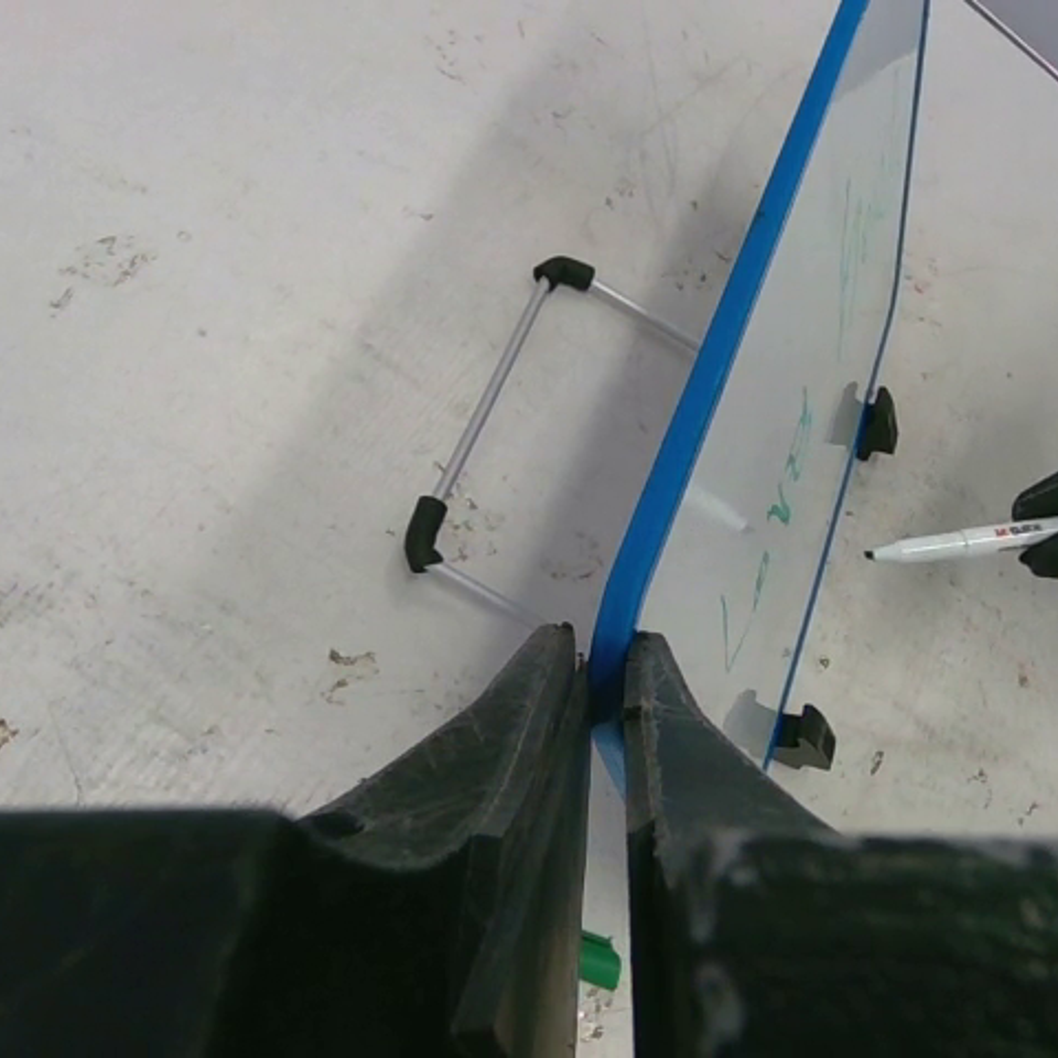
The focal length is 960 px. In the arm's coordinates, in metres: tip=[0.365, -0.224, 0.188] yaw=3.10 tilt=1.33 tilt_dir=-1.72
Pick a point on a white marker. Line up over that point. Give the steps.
White marker: pixel (988, 538)
Where the gripper would land: (385, 803)
Error right in the picture ≈ 0.163 m
Error up in the picture ≈ 0.081 m
Picture right, in the arm's axes = (cos(yaw), sin(yaw)) = (cos(3.10), sin(3.10)) = (-0.999, 0.042)
Picture up, in the arm's axes = (-sin(yaw), cos(yaw)) = (-0.042, -0.999)
Move = error right * picture right + error up * picture up = 0.163 * (-0.999, 0.042) + 0.081 * (-0.042, -0.999) = (-0.166, -0.074) m
New position = tip + move = (0.365, -0.224) + (-0.166, -0.074) = (0.199, -0.298) m
Length of the move = sqrt((-0.166)^2 + (-0.074)^2) = 0.182 m
Lined up before the move (within 0.02 m)? 0.182 >= 0.02, so no
